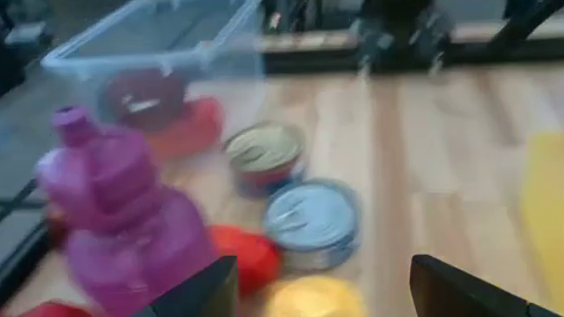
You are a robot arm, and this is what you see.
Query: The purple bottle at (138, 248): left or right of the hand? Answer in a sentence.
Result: To reach the purple bottle at (138, 248), the hand has to go left.
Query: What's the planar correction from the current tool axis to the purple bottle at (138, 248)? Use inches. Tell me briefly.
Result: Move 3.3 inches left and 1.1 inches down.
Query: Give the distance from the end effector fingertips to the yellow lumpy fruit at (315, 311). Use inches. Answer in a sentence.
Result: Measured from the fingertips, the yellow lumpy fruit at (315, 311) is 4.8 inches away.
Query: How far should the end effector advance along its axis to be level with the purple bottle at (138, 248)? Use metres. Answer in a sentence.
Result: Projected onto the approach axis, the distance from the fingertips to the purple bottle at (138, 248) comes to 0.061 metres.
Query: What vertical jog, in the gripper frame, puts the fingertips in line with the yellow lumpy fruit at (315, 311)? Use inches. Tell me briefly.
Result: Move the gripper 3.3 inches down.
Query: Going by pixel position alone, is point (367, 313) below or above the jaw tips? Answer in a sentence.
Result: In the image, point (367, 313) is below the jaw tips.
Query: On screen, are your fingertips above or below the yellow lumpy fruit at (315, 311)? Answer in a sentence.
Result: In the 2D image, the fingertips are above the yellow lumpy fruit at (315, 311).
